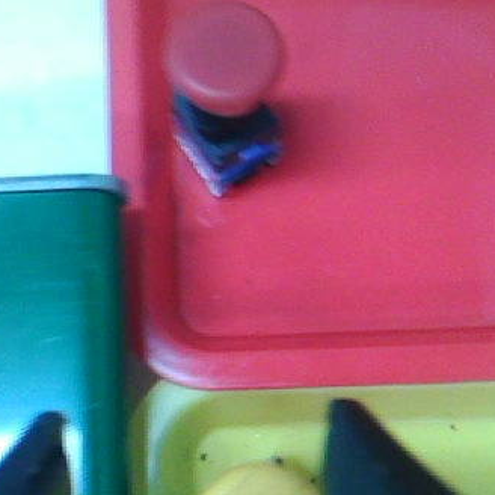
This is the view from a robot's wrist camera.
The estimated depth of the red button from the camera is 9.4 in.
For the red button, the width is 1.4 in.
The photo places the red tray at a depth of 11.9 in.
